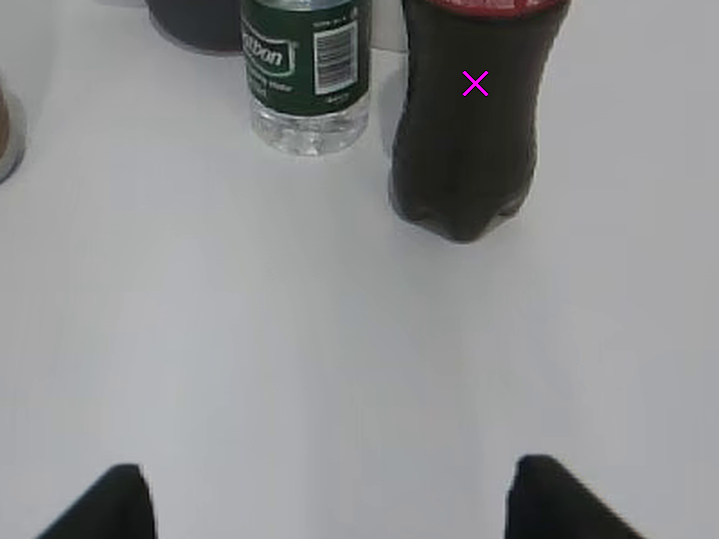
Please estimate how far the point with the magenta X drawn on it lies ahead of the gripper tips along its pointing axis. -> 21.5cm
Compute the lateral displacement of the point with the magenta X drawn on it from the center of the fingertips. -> 5.3cm right
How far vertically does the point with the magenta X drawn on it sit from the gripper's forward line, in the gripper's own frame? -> 3.0cm up
